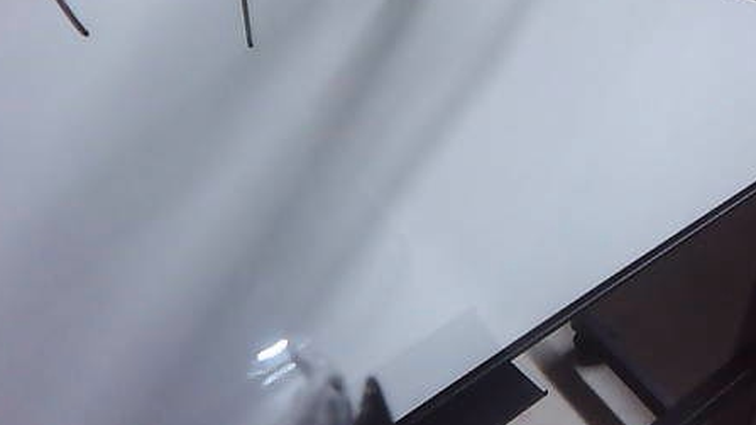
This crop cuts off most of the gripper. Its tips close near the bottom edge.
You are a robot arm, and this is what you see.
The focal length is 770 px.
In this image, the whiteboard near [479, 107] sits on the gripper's right.
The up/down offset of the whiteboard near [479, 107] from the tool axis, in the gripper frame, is 8.7 cm down.
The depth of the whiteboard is 33.7 cm.
